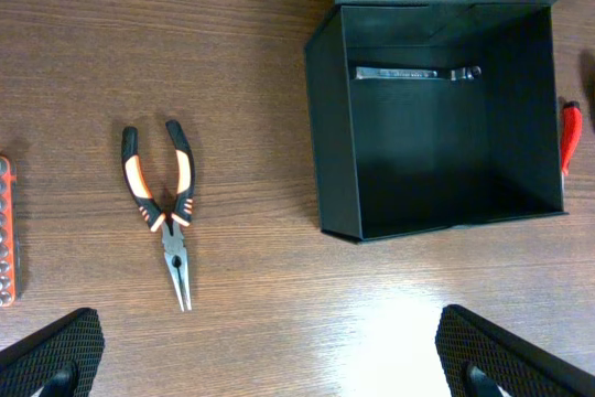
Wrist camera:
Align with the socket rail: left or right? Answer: Left
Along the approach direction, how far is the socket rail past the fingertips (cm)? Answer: 16.9 cm
